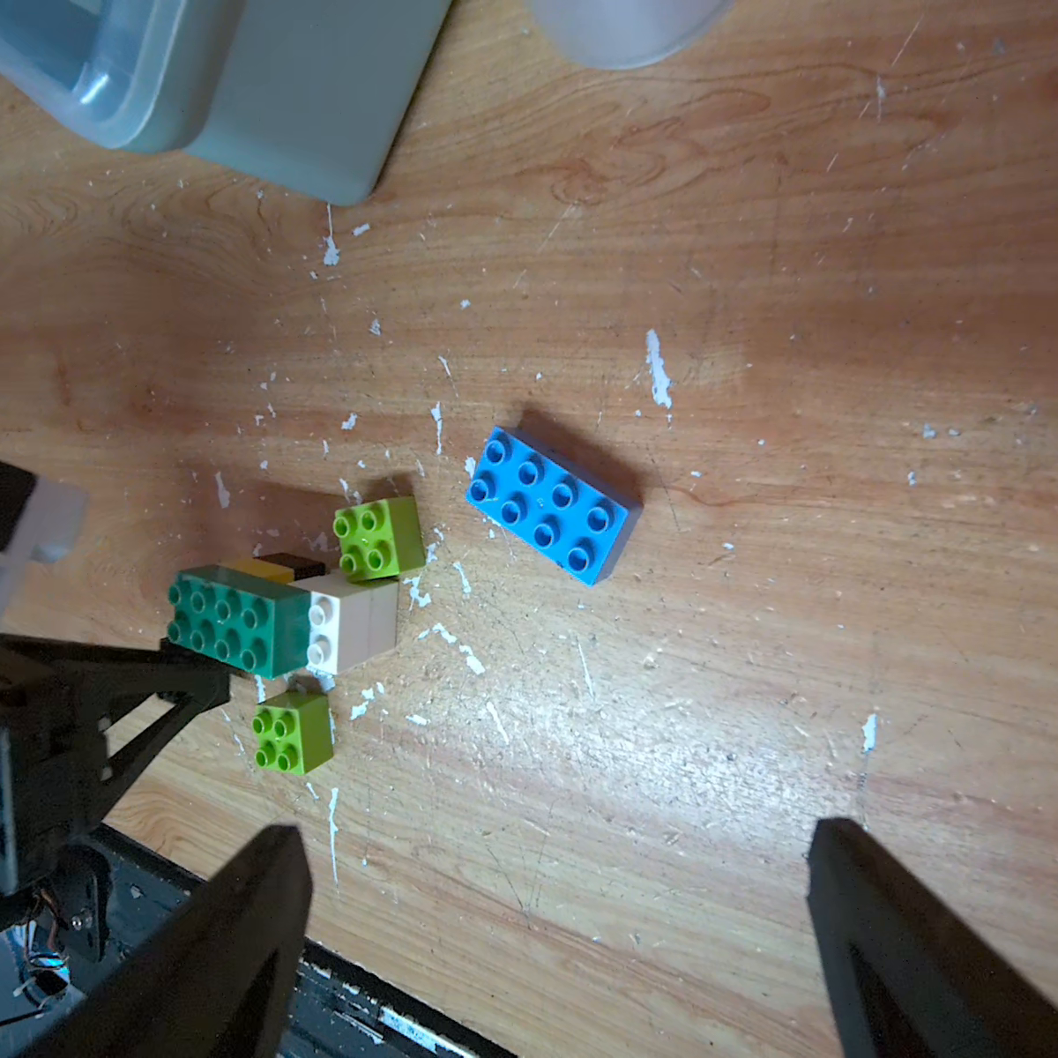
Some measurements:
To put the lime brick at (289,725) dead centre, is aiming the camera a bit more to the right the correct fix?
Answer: No.
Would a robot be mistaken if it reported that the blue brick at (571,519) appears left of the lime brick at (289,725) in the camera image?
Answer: Yes.
